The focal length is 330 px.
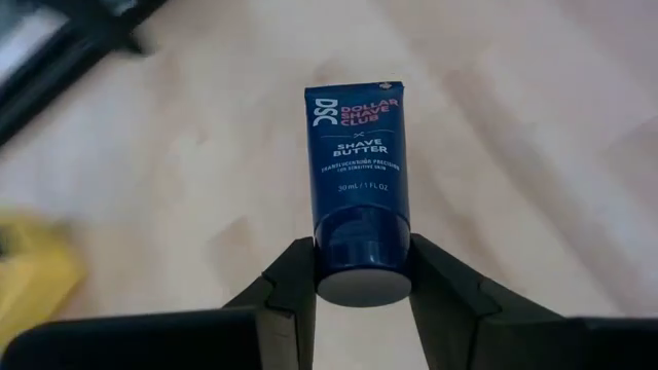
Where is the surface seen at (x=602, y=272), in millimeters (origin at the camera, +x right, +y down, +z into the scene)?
(154, 48, 186)

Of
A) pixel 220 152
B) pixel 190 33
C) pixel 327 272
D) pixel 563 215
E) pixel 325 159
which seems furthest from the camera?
pixel 190 33

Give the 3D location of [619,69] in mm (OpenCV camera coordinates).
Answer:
(179, -74, 205)

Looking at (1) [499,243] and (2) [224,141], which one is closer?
(1) [499,243]

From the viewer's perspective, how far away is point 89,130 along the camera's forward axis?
0.37 m

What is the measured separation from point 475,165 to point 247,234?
0.18 m

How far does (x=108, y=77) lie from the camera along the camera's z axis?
374 mm

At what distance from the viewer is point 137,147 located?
1.096 ft

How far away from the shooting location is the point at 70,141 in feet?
1.23

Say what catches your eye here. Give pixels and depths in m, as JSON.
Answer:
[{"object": "navy shave-butter tube", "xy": [358, 176], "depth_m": 0.107}]

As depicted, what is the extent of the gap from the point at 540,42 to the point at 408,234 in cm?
20.6

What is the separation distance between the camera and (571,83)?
212mm

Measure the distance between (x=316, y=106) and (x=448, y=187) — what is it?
0.13 meters

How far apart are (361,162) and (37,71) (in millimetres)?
487

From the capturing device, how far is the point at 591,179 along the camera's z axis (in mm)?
198

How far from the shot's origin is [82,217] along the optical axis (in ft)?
1.11

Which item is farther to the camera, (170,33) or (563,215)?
(170,33)

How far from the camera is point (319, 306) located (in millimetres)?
80
